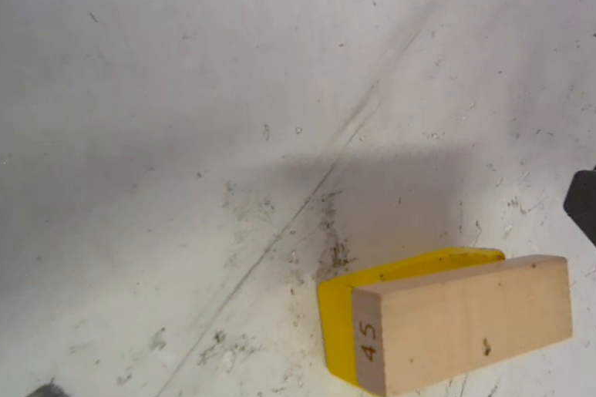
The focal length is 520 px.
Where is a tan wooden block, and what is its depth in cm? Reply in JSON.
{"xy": [447, 323], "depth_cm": 14.1}
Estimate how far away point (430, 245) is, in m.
0.196
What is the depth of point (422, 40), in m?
0.202
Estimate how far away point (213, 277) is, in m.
0.151
